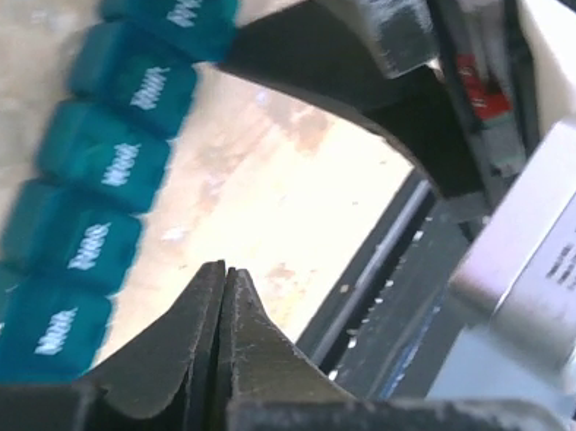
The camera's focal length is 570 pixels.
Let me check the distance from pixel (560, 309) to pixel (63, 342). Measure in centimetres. Around 14.5 cm.
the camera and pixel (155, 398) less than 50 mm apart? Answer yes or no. No
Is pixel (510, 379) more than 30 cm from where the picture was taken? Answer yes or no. Yes
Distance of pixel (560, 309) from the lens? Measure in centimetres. Around 9.7 cm.
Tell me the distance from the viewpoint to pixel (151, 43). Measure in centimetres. Roughly 18.5 cm.
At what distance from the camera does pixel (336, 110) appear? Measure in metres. Somewhere near 0.203 m.
